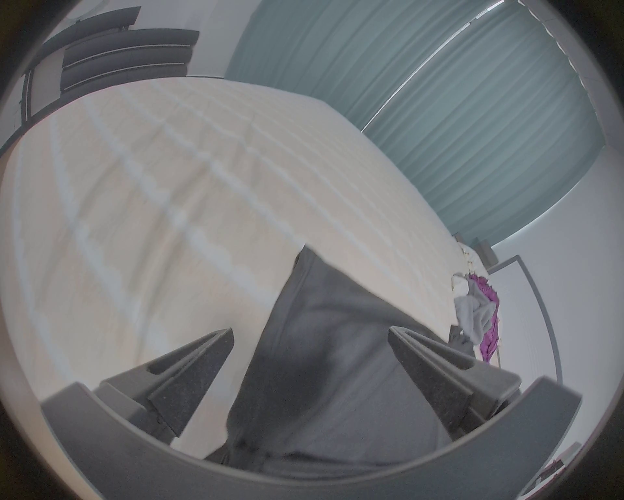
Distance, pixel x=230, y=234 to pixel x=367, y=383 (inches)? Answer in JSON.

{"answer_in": 8.1}

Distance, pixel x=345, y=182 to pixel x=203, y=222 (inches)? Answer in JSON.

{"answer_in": 11.8}

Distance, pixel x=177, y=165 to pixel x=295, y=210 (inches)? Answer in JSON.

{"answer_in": 6.0}

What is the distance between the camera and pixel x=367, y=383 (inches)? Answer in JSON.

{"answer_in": 5.6}

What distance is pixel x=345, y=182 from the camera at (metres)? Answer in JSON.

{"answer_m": 0.351}

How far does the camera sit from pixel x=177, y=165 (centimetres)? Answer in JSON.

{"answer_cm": 14.7}

